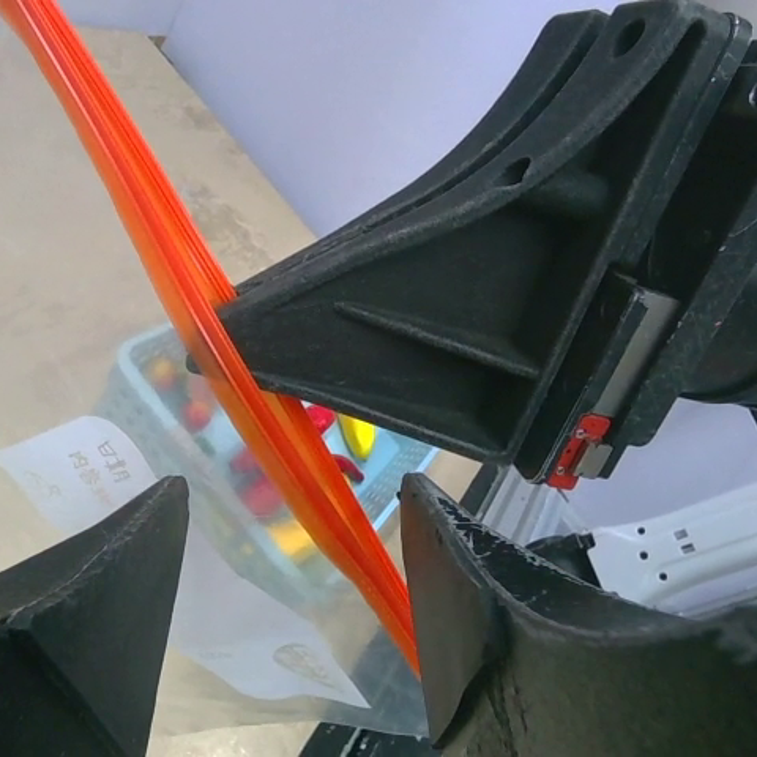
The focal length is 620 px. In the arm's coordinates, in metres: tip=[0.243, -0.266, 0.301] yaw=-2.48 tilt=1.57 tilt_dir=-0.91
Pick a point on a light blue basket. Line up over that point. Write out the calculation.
Light blue basket: at (131, 402)
Spot straight below the gripper: (292, 487)
Error right in the picture ~ 0.010 m (as if seen from straight overhead; perspective puts the point's pixel left of the landing spot)
Error up in the picture ~ 0.184 m
Picture right, in the arm's axes = (cos(yaw), sin(yaw)) = (cos(-2.48), sin(-2.48)) = (-0.789, -0.614)
Picture up, in the arm's axes = (-sin(yaw), cos(yaw)) = (0.614, -0.789)
Move = error right * picture right + error up * picture up = 0.010 * (-0.789, -0.614) + 0.184 * (0.614, -0.789) = (0.105, -0.151) m
Goal = tip + move = (0.243, -0.266) + (0.105, -0.151) = (0.348, -0.417) m
Length of the move = sqrt(0.105**2 + (-0.151)**2) = 0.184 m
Lined up to begin with (within 0.02 m)? 0.184 >= 0.02, so no
